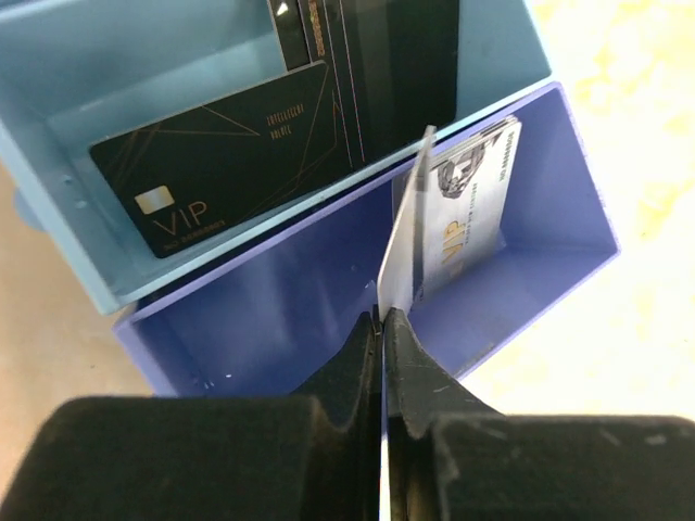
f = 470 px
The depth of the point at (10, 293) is one hundred seventy-eight millimetres.
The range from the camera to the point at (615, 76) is two hundred sixty-eight millimetres.
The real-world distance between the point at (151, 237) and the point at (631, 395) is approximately two hundred eighty-four millimetres.
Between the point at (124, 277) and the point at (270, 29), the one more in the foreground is the point at (124, 277).
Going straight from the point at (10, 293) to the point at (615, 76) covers three hundred twenty millimetres.
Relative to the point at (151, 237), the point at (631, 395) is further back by one hundred three millimetres.
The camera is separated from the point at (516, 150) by one hundred eighty-two millimetres.
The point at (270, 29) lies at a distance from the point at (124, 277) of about one hundred twenty-one millimetres.
